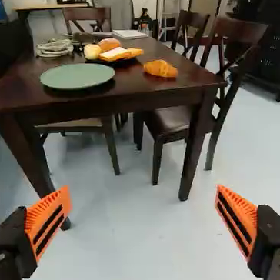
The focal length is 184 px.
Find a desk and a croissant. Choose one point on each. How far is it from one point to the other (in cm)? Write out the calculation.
Desk: pixel (127, 83), depth ≈ 63.2 cm
Croissant: pixel (161, 67), depth ≈ 67.1 cm
Gap across the image ≈ 13.8 cm
Depth gap = 67.1 − 63.2 = 3.9 cm
Total distance = √(gap across the image² + depth gap²) = √(13.8² + 3.9²) = 14.3 cm
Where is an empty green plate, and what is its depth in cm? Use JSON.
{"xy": [77, 77], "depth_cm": 65.3}
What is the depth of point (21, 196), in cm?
107.5
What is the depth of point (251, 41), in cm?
80.0
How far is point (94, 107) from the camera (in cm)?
57.6
